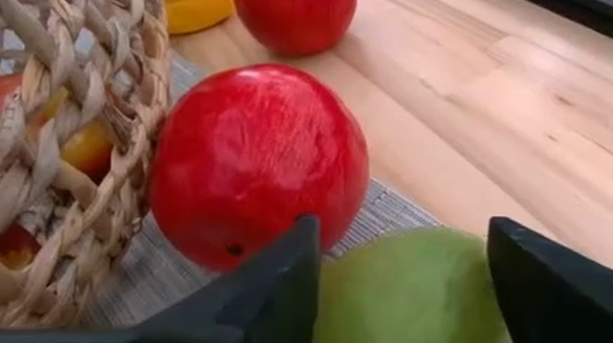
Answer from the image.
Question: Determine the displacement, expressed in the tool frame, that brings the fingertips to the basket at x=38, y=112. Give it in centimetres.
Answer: 9.3 cm left / 2.7 cm up / 1.2 cm forward

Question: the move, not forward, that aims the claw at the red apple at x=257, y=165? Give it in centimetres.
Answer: 4.5 cm left / 0.4 cm up

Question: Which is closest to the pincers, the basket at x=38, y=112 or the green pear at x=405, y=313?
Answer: The green pear

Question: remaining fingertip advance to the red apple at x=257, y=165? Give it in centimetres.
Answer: 3.3 cm

